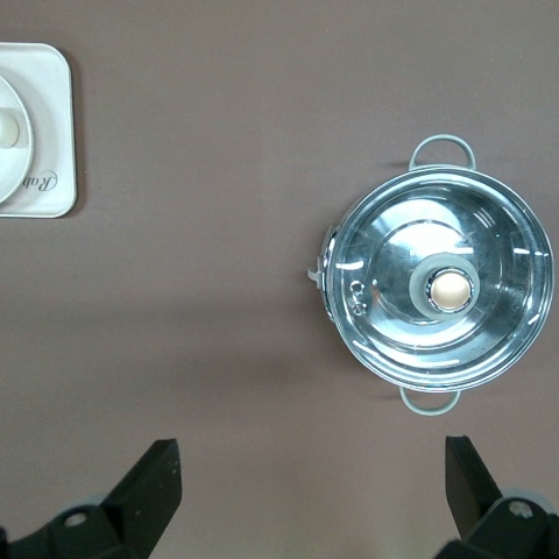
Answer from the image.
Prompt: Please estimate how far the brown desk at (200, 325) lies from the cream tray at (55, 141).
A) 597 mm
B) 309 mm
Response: B

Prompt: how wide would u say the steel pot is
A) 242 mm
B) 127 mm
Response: A

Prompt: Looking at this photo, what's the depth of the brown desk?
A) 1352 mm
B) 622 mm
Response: B

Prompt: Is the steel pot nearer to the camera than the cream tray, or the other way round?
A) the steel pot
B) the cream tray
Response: A

